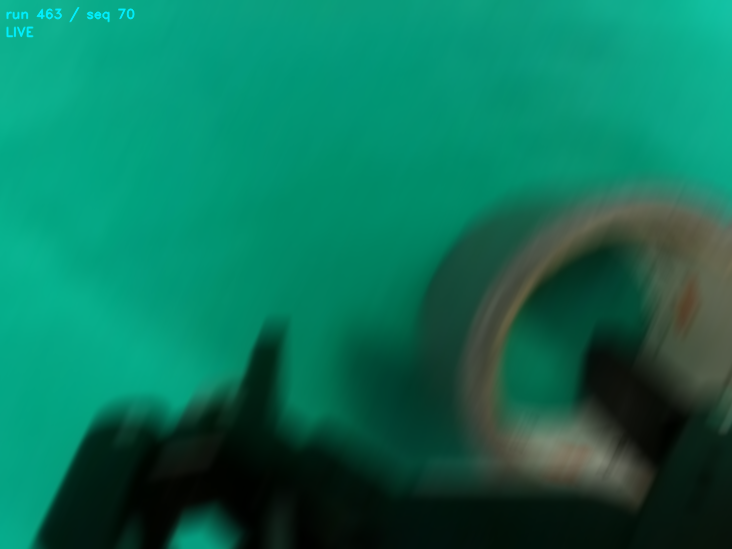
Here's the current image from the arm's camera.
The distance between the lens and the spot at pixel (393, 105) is 19.0 cm.
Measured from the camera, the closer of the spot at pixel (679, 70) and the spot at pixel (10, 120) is the spot at pixel (10, 120).
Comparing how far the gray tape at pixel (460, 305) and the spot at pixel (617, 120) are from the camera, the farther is the spot at pixel (617, 120).
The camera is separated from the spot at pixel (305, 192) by 19.1 cm.
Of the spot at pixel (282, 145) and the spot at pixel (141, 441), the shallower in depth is the spot at pixel (141, 441).
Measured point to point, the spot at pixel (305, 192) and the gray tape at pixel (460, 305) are 6.5 cm apart.
